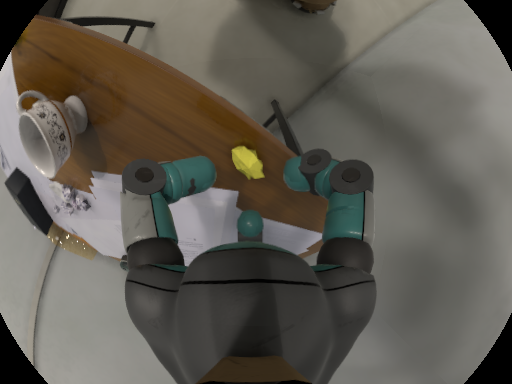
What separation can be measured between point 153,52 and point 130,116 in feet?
2.792

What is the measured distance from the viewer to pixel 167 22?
1.424 feet

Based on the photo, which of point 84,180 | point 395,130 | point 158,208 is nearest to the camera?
point 158,208

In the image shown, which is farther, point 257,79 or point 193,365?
point 257,79

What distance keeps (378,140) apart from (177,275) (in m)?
0.507

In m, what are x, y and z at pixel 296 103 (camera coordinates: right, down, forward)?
(0.213, -0.465, 0.796)

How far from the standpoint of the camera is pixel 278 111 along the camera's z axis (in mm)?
655

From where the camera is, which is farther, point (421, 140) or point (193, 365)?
point (421, 140)

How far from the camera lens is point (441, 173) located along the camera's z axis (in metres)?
0.197

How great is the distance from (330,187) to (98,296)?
687mm

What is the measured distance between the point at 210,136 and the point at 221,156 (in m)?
0.023

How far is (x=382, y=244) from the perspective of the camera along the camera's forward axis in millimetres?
264

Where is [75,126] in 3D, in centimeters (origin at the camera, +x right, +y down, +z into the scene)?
(-17.5, -6.4, 8.9)

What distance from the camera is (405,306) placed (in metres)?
0.165

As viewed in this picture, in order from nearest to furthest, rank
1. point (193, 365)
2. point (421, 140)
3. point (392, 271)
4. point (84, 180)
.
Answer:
1. point (193, 365)
2. point (84, 180)
3. point (392, 271)
4. point (421, 140)

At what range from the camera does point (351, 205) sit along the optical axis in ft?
0.205

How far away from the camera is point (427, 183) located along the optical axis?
0.728ft

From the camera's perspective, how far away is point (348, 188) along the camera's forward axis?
0.226ft

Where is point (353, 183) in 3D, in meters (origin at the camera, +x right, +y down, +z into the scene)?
(0.044, -0.004, 0.069)

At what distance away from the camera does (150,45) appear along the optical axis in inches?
19.81

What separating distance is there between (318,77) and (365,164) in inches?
34.40

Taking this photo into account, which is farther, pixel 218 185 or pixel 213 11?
pixel 213 11

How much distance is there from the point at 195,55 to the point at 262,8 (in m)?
0.388
